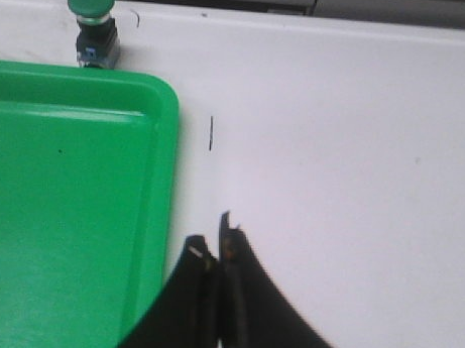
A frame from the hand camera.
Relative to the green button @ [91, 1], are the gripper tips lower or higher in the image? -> lower
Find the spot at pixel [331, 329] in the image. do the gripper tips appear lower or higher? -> higher
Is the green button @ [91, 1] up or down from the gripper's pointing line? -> up
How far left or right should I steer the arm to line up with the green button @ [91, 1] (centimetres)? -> 10 centimetres left
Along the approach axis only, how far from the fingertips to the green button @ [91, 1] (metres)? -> about 0.32 metres
